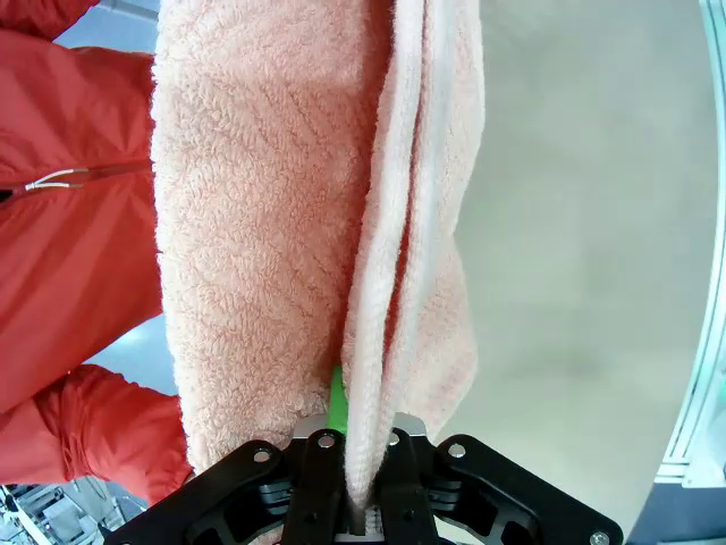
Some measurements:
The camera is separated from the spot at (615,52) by 38 cm.
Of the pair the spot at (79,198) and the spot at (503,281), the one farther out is the spot at (503,281).
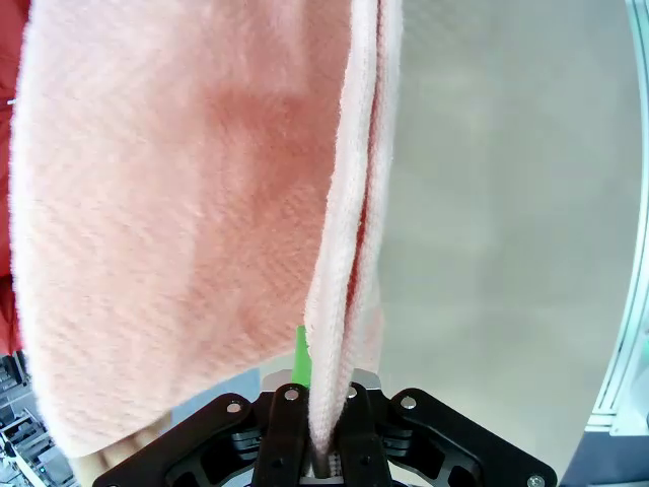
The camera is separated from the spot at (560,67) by 38 cm.
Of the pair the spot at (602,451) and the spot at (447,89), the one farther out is the spot at (602,451).
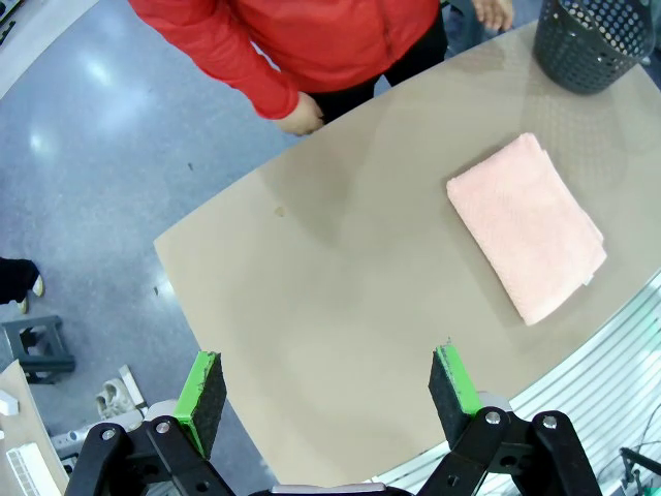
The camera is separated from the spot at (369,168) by 67 cm.
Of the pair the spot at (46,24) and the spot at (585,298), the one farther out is the spot at (46,24).
